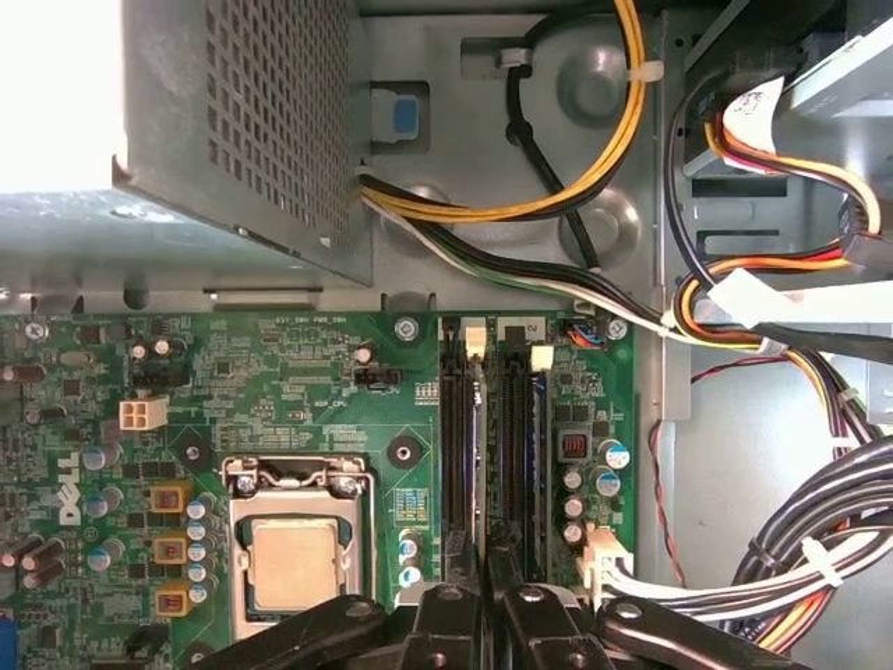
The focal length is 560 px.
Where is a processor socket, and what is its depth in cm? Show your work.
Location: (302, 510)
Edges: (231, 548), (374, 539)
Span in pixels = sqrt((374 - 231)^2 + (548 - 539)^2) = 143 px
Physical span ≈ 4.9 cm
Distance = focal length * physical span / span in pixels = 560 * 4.9 / 143 = 19.2 cm
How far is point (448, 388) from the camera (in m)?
0.188
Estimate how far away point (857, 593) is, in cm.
21.4
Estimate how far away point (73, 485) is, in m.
0.197
